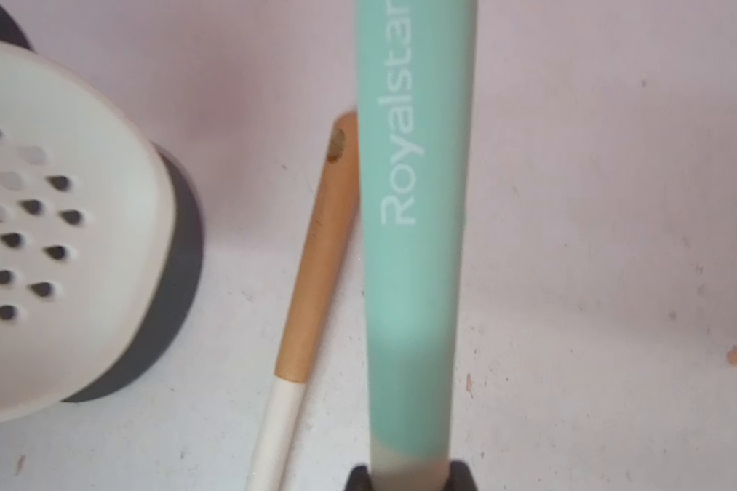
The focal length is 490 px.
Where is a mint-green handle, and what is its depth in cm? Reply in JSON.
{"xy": [415, 20], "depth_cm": 6.6}
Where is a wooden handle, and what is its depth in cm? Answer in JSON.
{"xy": [337, 195], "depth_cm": 24.2}
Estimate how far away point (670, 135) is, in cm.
24.0
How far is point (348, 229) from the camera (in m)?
0.245
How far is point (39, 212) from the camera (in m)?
0.178
